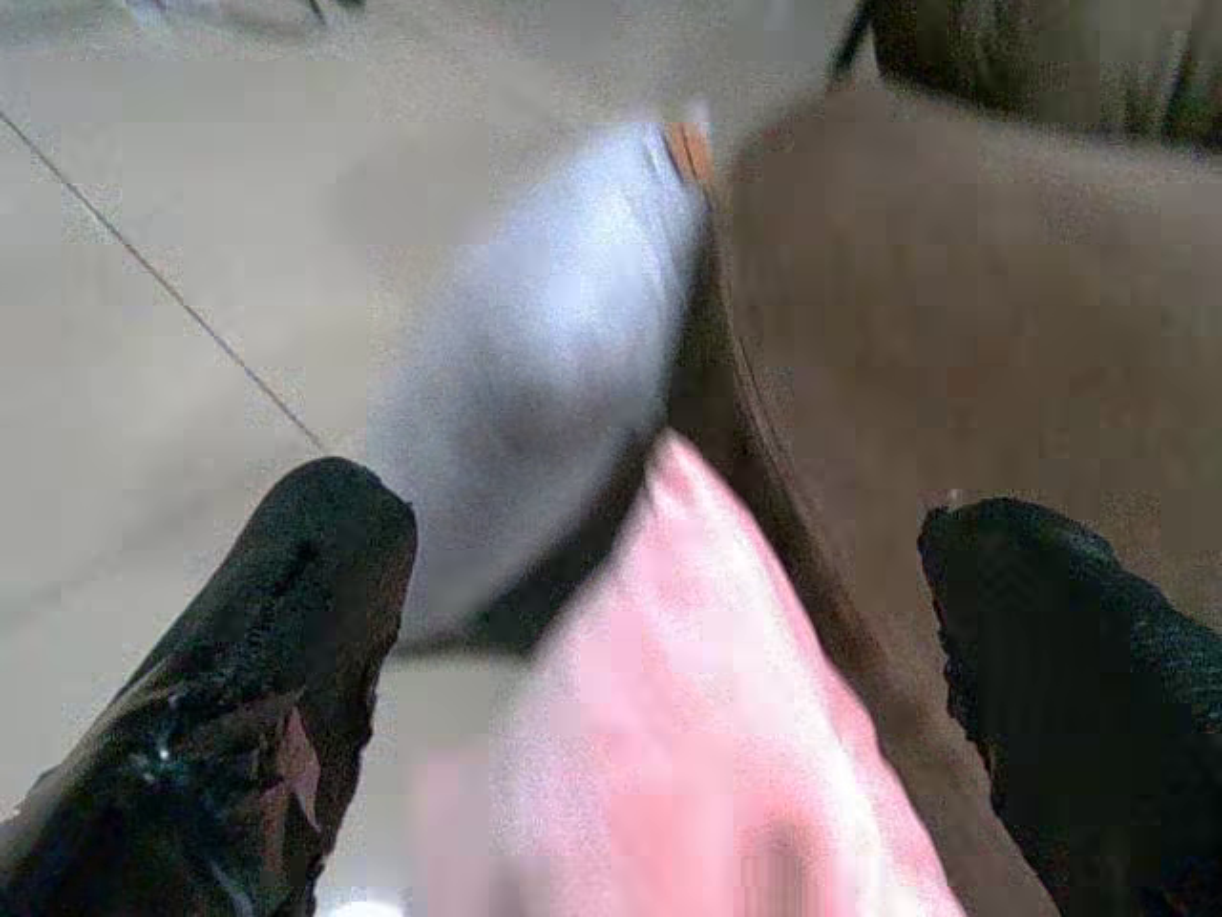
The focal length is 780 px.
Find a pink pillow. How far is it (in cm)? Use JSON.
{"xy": [709, 747], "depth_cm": 24.7}
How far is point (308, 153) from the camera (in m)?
0.878
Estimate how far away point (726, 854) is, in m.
0.230
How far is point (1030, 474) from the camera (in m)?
0.267
